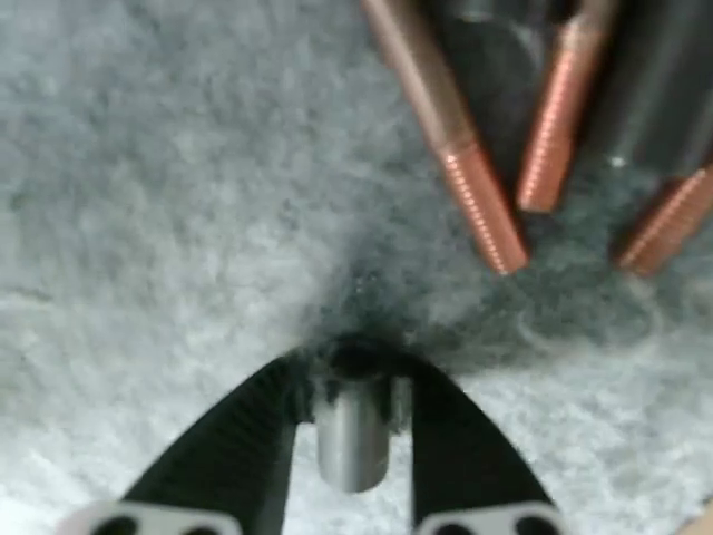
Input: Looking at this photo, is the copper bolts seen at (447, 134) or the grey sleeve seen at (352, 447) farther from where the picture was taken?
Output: The grey sleeve
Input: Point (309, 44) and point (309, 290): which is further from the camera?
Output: Point (309, 290)
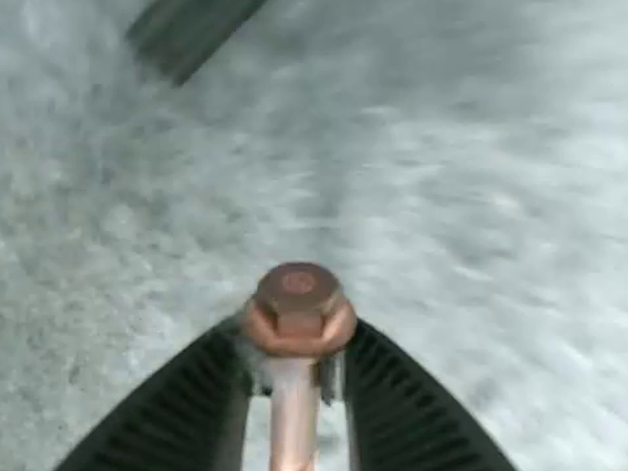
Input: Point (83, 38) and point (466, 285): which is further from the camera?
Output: Point (466, 285)
